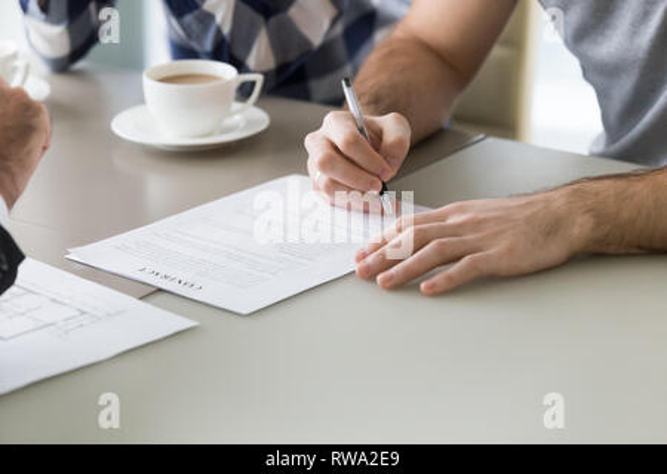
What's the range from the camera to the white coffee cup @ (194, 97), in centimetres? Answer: Maybe 126.3 centimetres.
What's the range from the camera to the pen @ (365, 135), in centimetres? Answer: Maybe 116.6 centimetres.
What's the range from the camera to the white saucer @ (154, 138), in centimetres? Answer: Maybe 127.0 centimetres.
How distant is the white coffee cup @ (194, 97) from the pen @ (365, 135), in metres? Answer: I get 0.186 metres.
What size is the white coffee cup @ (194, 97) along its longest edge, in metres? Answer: It's 0.107 metres long.
